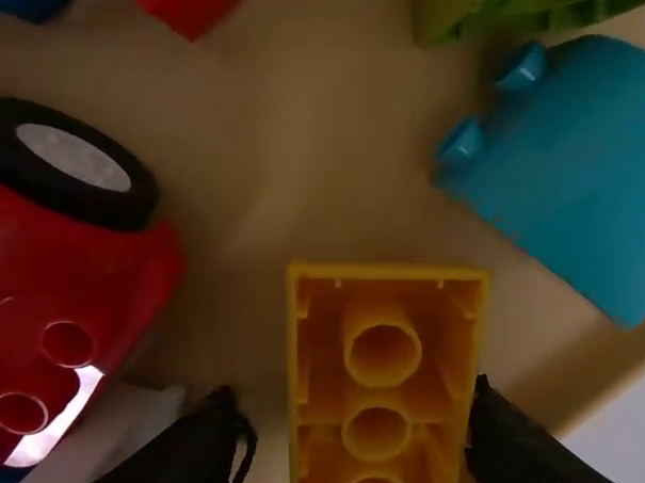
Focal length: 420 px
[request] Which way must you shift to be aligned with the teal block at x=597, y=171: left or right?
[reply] right
